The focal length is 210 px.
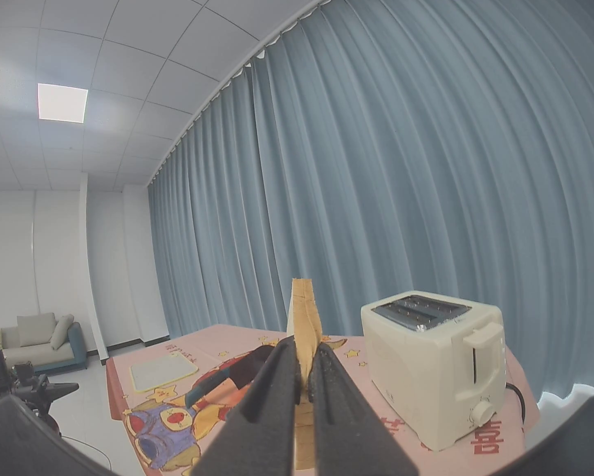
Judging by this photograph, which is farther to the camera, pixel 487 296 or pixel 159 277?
pixel 159 277

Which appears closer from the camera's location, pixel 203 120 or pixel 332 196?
pixel 332 196

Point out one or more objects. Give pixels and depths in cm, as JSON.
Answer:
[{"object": "toaster", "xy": [438, 365], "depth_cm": 17.3}, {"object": "bread slice", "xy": [304, 312], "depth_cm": 10.2}]

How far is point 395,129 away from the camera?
3.185ft

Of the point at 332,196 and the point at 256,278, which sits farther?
the point at 256,278

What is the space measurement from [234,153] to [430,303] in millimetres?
1823

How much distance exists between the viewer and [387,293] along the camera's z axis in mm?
1003

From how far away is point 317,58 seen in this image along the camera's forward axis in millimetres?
1172

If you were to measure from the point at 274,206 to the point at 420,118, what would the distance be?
1.016 meters

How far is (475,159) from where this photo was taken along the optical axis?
2.332 ft

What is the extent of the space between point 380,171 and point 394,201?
0.178 m

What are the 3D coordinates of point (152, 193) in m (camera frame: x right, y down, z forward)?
(-2.629, -0.794, 3.398)

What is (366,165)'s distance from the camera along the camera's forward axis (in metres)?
1.063

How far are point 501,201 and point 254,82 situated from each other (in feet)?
6.325

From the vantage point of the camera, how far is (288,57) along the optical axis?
1.303m

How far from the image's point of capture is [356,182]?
1071mm

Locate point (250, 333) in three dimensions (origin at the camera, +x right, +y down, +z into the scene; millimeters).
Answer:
(-196, 399, 840)

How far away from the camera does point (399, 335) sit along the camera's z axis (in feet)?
0.784
